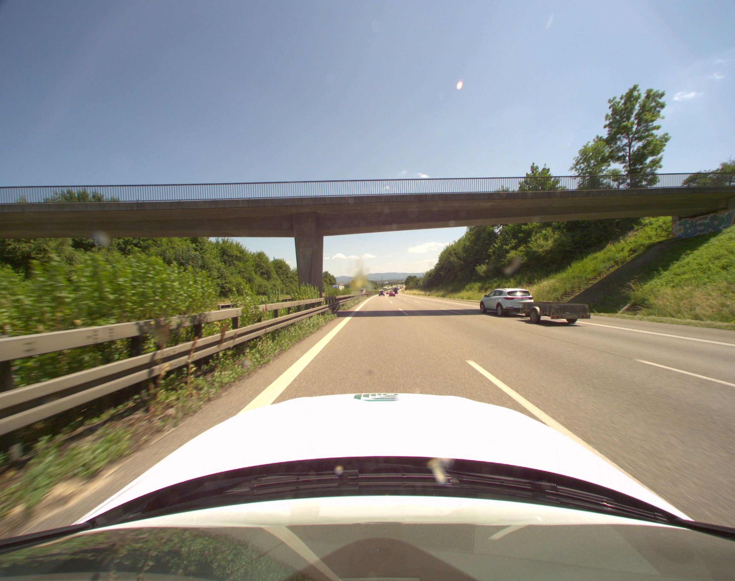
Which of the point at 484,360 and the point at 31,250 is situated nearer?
the point at 484,360

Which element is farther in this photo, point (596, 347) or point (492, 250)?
point (492, 250)

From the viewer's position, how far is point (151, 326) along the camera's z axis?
12.6 feet

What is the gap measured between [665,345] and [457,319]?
26.5 feet

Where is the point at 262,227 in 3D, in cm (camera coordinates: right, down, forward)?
(-676, -399, 1782)

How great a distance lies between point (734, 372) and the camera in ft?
15.9

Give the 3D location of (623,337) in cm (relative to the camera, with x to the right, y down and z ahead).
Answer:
(804, 146, 850)

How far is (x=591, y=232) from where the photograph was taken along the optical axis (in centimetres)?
3092

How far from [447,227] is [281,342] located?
53.9ft

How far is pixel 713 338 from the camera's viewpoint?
26.6 ft

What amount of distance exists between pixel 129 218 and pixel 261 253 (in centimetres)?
5353

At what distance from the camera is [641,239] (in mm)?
25086

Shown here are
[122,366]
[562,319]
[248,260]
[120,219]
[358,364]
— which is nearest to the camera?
[122,366]

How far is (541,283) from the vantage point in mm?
30455

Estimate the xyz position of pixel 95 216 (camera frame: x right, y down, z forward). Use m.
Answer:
(-15.71, -4.20, 16.15)

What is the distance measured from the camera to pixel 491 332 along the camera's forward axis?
32.8ft

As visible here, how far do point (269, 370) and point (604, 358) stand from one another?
7.16 m

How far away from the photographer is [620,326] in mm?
10893

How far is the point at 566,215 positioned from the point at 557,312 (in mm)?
12386

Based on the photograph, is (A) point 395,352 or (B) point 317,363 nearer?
(B) point 317,363

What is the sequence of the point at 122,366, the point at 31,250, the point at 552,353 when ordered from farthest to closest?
the point at 31,250 > the point at 552,353 > the point at 122,366

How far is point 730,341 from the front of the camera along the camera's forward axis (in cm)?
767

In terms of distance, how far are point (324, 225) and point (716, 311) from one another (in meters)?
20.5
